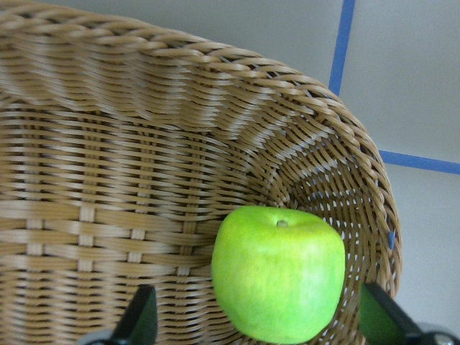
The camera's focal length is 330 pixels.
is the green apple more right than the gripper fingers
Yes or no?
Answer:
Yes.
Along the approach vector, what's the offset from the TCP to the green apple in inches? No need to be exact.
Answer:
~1 inch.
